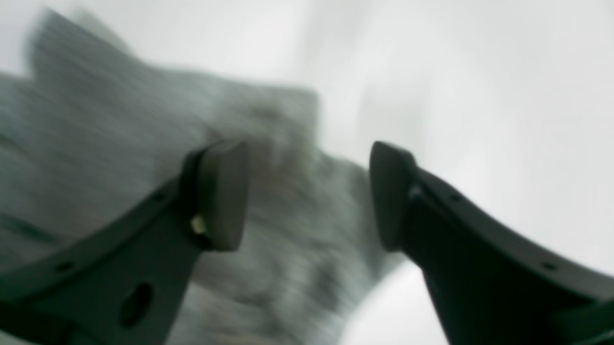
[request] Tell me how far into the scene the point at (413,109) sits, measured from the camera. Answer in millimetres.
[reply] 186 mm
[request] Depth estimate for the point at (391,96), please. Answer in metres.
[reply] 0.183 m
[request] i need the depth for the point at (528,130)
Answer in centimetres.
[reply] 20.1 cm
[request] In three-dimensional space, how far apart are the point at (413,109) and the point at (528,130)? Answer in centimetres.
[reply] 9.8 cm
